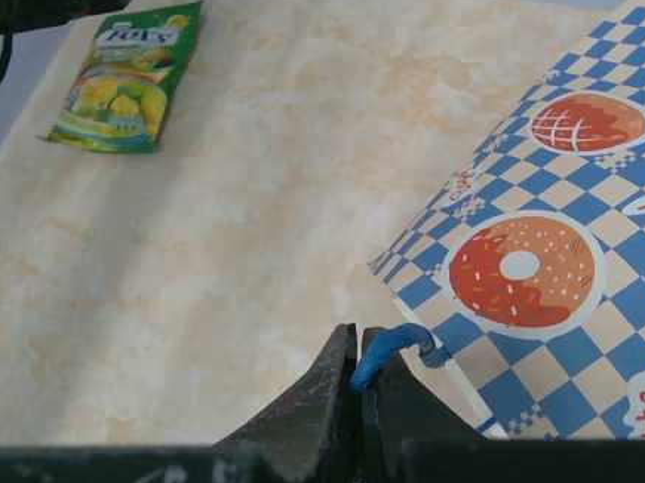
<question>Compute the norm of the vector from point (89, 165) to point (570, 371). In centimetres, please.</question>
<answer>55.3</answer>
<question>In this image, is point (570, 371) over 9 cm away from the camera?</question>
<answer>Yes.</answer>
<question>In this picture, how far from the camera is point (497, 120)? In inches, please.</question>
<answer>17.3</answer>
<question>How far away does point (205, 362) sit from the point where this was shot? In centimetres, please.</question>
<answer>47.2</answer>
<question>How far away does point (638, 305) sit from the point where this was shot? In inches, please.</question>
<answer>6.0</answer>
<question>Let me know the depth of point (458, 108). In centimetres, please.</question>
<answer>45.7</answer>
